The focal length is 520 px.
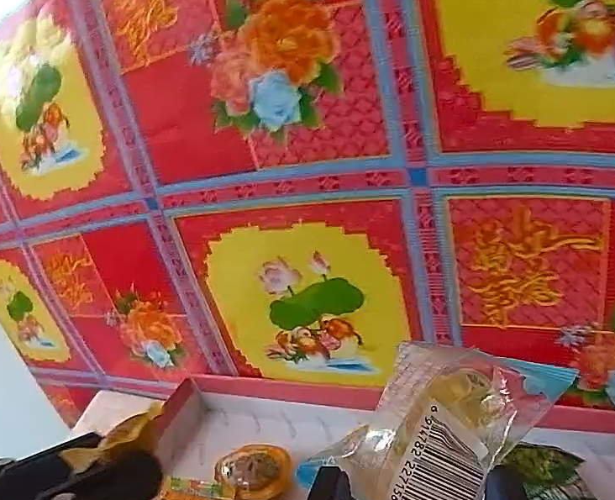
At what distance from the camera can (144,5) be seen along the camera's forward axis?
21.3cm

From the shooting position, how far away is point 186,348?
32.9 cm

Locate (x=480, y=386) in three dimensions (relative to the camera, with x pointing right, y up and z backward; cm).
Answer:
(4.2, -3.3, -11.7)

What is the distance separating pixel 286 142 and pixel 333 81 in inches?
1.41

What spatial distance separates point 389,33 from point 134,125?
0.139 metres

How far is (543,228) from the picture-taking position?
19.0cm

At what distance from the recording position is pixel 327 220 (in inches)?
9.17

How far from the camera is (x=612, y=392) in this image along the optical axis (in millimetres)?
209

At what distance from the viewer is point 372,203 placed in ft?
0.719

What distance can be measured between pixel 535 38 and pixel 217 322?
0.228 metres

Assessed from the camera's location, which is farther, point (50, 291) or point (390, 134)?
point (50, 291)

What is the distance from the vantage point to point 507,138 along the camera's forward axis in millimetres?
179

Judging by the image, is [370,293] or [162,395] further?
[162,395]

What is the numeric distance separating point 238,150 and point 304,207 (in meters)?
0.041

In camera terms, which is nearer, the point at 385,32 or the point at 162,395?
the point at 385,32

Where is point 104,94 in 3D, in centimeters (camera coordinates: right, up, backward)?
(-10.9, 8.4, -25.0)

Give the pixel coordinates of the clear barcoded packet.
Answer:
(449, 448)

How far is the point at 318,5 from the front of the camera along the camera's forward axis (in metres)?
0.184
